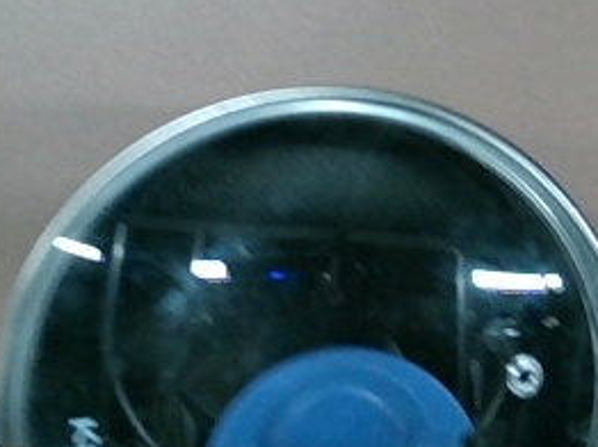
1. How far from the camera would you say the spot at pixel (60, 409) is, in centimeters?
Close to 23.7 centimeters.
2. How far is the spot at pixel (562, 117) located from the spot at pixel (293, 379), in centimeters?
My estimate is 16.9 centimeters.
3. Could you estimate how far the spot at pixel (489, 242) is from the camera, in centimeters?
It's 23.0 centimeters away.
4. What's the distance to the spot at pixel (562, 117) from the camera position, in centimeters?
31.7 centimeters, roughly.
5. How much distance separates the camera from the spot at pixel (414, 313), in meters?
Its depth is about 0.226 meters.
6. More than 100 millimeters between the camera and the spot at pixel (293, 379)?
yes
